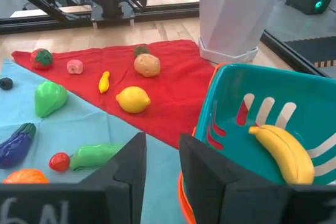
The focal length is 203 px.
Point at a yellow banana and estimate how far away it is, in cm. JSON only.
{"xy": [284, 152], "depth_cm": 24.6}
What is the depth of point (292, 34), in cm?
228.3
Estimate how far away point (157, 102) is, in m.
0.355
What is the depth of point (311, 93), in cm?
26.3
